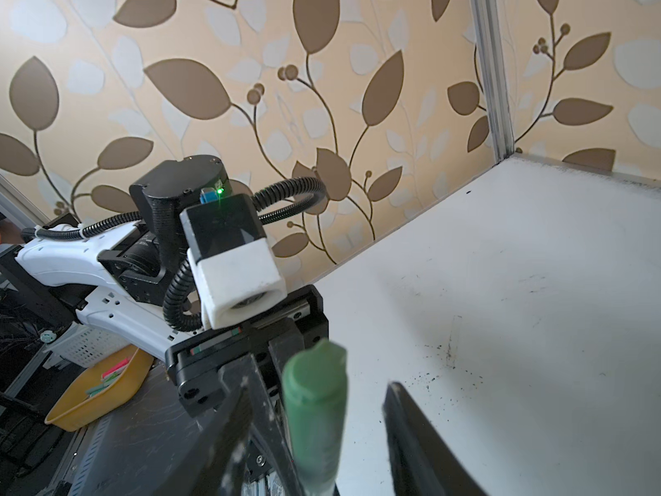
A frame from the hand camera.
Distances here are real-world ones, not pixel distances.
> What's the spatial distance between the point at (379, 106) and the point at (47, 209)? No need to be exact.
0.74 m.
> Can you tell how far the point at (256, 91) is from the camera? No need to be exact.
0.56 m.
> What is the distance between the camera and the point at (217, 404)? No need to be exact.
0.17 m.
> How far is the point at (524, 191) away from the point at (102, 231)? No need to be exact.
0.74 m.
